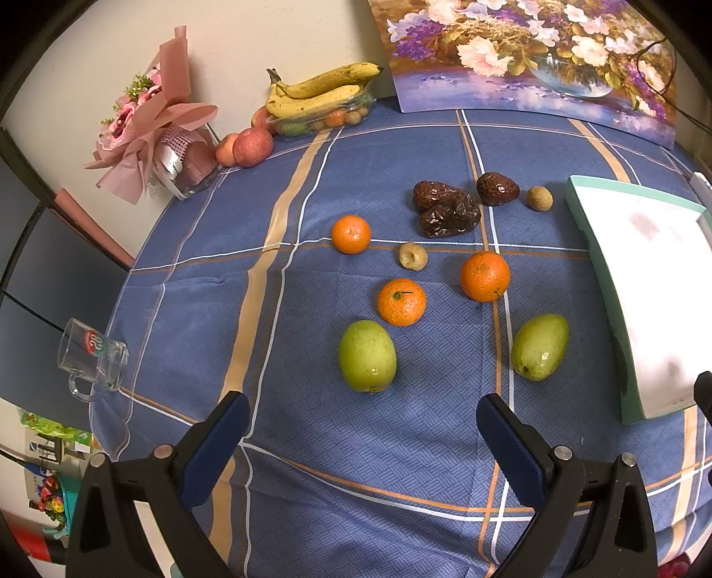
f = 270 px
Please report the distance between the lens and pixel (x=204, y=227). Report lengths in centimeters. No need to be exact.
37
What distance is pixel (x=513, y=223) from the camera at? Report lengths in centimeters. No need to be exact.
22
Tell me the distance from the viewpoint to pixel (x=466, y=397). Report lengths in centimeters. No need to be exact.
17
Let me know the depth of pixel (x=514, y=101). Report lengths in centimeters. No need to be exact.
28
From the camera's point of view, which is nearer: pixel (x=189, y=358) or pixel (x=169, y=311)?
pixel (x=189, y=358)
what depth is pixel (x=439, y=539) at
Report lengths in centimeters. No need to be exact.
13
